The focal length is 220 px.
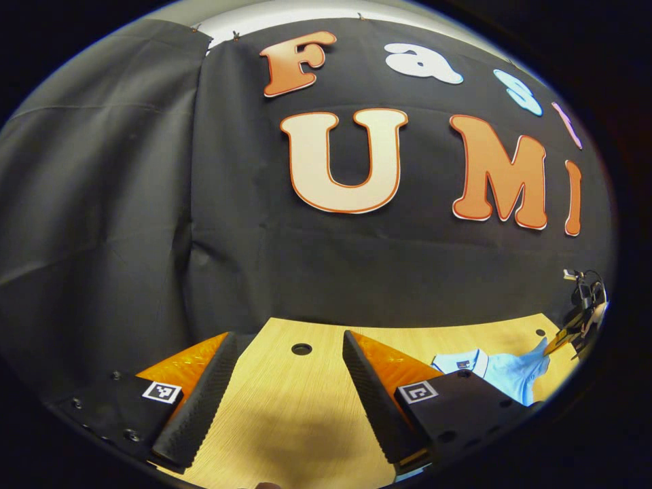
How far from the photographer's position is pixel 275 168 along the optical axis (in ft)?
1.964

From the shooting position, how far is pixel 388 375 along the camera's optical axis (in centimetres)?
8.8

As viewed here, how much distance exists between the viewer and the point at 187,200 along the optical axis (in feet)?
1.704

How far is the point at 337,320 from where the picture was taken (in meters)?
0.671

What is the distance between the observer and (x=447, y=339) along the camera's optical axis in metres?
0.545

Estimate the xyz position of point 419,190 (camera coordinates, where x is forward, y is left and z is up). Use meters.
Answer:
(0.501, -0.240, 0.153)

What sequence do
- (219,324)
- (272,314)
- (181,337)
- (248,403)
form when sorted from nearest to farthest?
(248,403) → (181,337) → (219,324) → (272,314)

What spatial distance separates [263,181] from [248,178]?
4.5 centimetres

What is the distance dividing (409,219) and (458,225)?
13.9 centimetres

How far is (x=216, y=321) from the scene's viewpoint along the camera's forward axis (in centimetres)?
60.7

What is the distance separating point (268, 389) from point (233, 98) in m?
0.943

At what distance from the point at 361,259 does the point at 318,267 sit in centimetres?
13.0

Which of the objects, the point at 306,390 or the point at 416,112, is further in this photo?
the point at 416,112

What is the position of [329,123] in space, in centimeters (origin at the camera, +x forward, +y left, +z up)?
(51.4, -2.2, 37.5)

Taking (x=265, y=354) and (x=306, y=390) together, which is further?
(x=265, y=354)

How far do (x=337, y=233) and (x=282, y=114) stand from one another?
0.448m

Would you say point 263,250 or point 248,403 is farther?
point 263,250

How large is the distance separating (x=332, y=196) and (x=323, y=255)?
19.1cm

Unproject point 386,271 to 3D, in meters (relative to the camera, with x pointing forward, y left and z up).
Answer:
(0.592, -0.171, -0.084)

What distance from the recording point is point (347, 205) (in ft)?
1.853

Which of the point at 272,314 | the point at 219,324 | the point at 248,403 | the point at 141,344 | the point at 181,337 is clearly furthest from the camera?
the point at 272,314

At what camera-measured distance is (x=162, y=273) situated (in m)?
0.438

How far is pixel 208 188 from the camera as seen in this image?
54.3 centimetres
